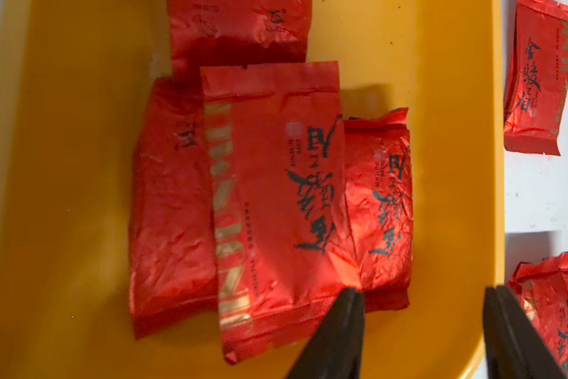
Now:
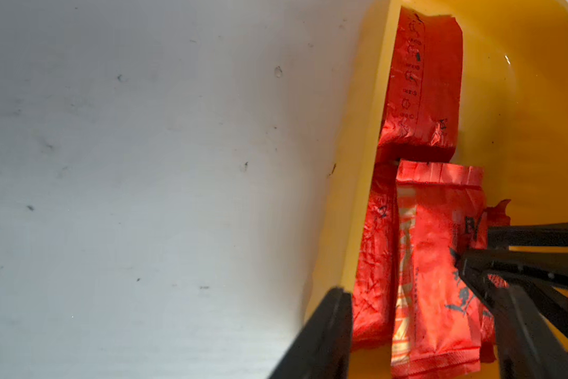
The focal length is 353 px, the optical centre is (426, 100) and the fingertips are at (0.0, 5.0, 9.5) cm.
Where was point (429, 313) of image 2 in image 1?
[272, 258]
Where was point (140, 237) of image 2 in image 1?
out of view
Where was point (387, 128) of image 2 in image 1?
[177, 28]
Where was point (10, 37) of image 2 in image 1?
out of view
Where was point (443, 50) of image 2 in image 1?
out of view
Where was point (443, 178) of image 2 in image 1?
[272, 83]
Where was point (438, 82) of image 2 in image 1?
out of view
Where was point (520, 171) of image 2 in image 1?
[423, 69]
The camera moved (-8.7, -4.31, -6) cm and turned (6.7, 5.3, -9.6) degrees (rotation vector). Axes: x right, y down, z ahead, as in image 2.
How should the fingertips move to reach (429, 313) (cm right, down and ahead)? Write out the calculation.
Match in image 1: (272, 258)
Lens distortion: small
With the camera's turn undone = (272, 258) rotated by (-6.7, -5.3, 9.6) degrees = (189, 285)
Shift in x = 189 - 429 = -240 px
Pixels from centre = 189 - 426 = -237 px
Depth = (focal length * move right - pixels from centre * move ahead) / shift = (353 * (-8.7) - (-237) * (-6)) / (-240) = (-3071.1 - 1422) / (-240) = -4493.1 / (-240) = 18.7 cm
Right of the camera: about 0.1 cm
Down from the camera: about 10.6 cm
Offset = (right, down, depth) - fingertips = (0.1, 10.6, 18.7) - (0.0, 5.0, 9.5) = (0.1, 5.6, 9.2) cm
Would the fingertips close on that exact spot? no
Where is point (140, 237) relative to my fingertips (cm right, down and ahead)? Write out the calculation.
Match in image 1: out of view, so can't triangulate
Depth: about 14.9 cm
Right of the camera: about -12.1 cm
Down from the camera: about 5.5 cm
Offset = (right, down, depth) - fingertips = (-12.1, 5.5, 14.9) - (0.0, 5.0, 9.5) = (-12.1, 0.5, 5.4) cm
Would the fingertips close on that exact spot? no
